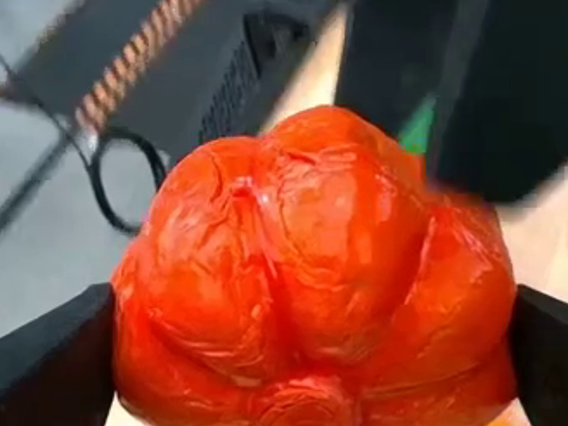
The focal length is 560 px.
How should the TCP move, along its own three axes, to reach the orange-red fruit at (316,281)? Measure in millimetres.
Answer: Left by 3 millimetres, then up by 21 millimetres, then back by 26 millimetres.
